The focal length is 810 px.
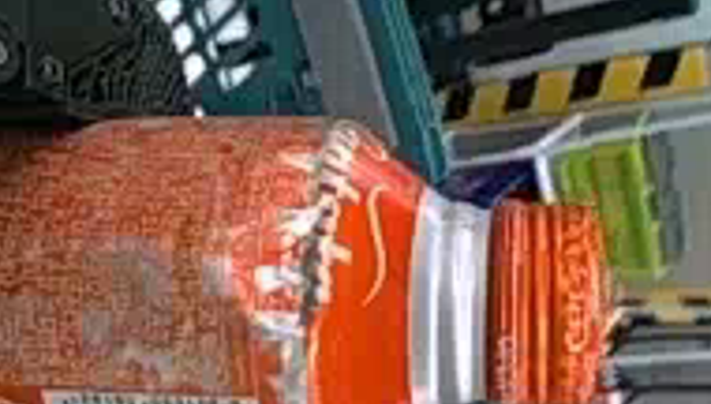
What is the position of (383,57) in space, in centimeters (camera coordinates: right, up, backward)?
(1.2, 5.5, -32.5)

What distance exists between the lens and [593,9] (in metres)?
1.484

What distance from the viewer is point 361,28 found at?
0.324m

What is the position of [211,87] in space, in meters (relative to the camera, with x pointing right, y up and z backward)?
(-0.060, 0.048, -0.375)

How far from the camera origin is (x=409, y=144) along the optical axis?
333 mm

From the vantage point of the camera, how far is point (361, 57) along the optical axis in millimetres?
328

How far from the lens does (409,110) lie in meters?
0.329

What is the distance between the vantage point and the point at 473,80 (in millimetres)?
2258

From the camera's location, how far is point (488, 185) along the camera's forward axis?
200.3 cm

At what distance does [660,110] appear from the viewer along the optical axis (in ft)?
6.185

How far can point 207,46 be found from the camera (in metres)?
0.366

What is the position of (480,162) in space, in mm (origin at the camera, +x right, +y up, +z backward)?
(312, 95, -1994)
